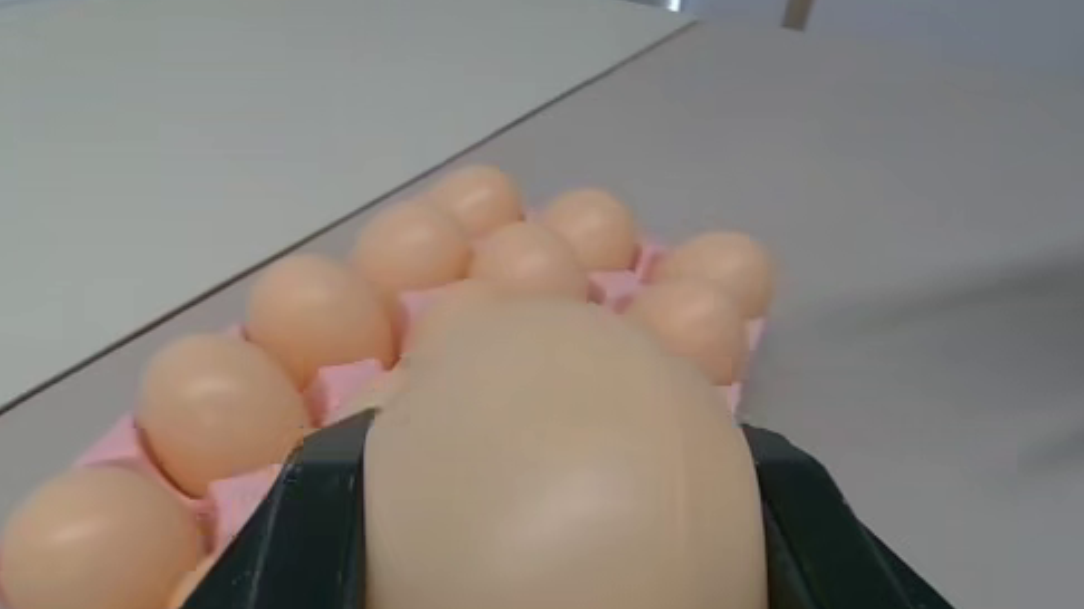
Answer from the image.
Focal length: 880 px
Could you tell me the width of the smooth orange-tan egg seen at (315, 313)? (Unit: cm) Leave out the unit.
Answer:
4
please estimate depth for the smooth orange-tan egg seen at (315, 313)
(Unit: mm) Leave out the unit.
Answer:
239
